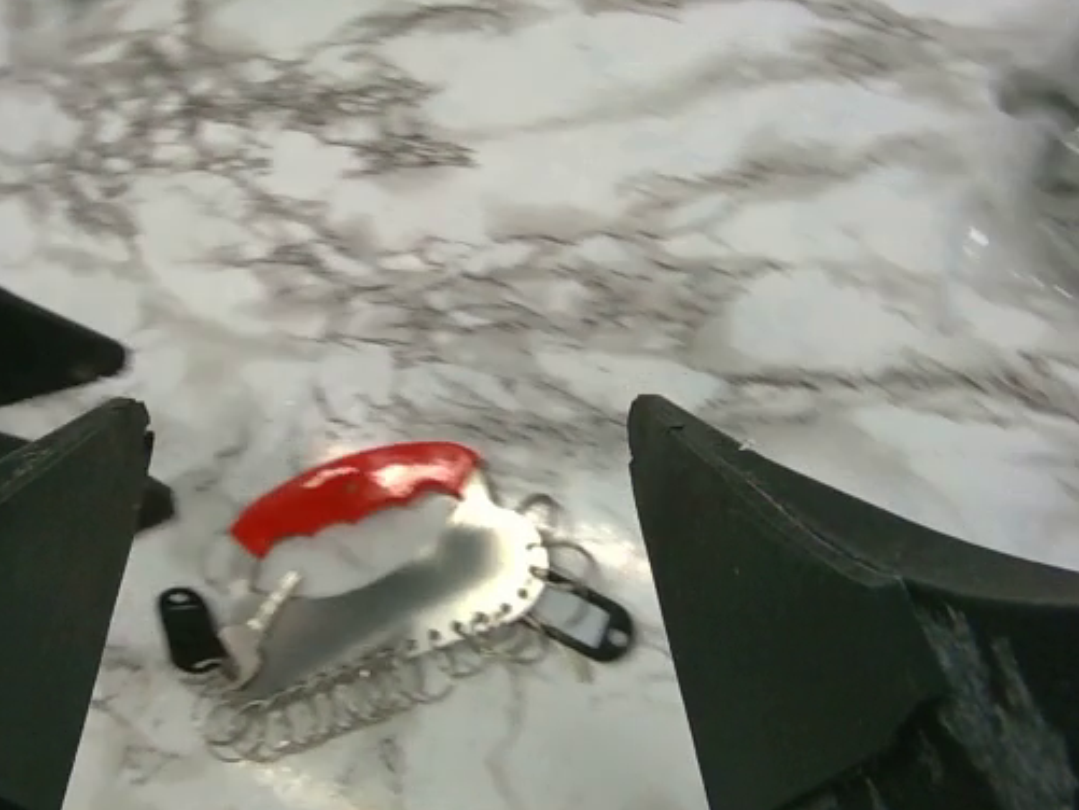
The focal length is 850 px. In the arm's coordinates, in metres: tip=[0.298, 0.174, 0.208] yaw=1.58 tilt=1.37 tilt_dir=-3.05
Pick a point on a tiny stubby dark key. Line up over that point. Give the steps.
Tiny stubby dark key: pixel (188, 625)
Spot straight below the gripper: (596, 591)
Gap right in the picture: about -0.172 m
Gap up in the picture: about -0.003 m
Picture right, in the arm's axes = (cos(yaw), sin(yaw)) = (cos(1.58), sin(1.58)) = (-0.009, 1.000)
Picture up, in the arm's axes = (-sin(yaw), cos(yaw)) = (-1.000, -0.009)
Move = gap right * picture right + gap up * picture up = -0.172 * (-0.009, 1.000) + (-0.003) * (-1.000, -0.009) = (0.005, -0.172) m
Target = tip + move = (0.298, 0.174) + (0.005, -0.172) = (0.303, 0.002) m
Distance to move = sqrt(0.005^2 + (-0.172)^2) = 0.172 m
Already lined up (within 0.02 m)? 0.172 >= 0.02, so no
